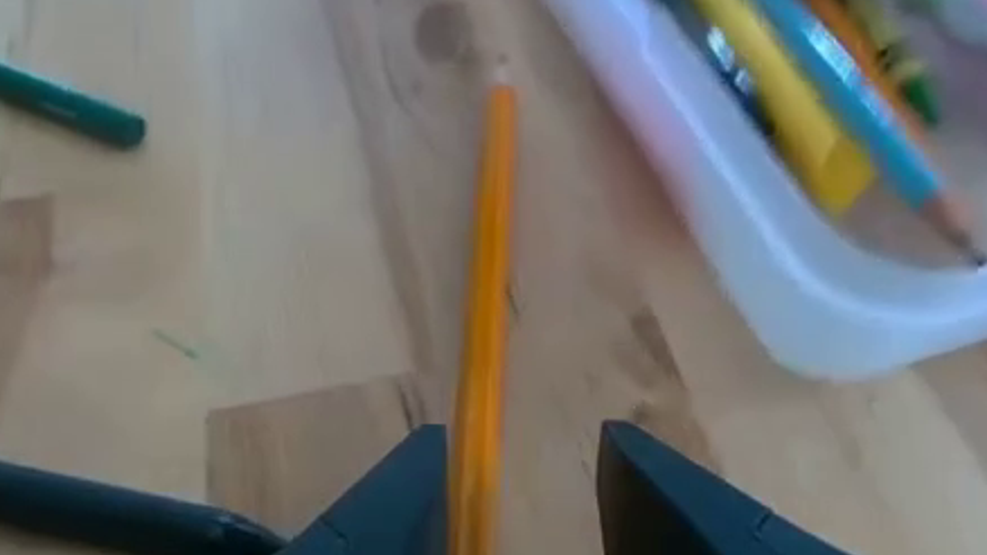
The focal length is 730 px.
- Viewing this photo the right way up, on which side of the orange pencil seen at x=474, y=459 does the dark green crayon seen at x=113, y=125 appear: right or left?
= left
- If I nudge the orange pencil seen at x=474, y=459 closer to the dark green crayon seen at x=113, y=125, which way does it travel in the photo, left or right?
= left
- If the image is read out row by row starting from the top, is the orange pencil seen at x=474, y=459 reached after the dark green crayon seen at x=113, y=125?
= yes
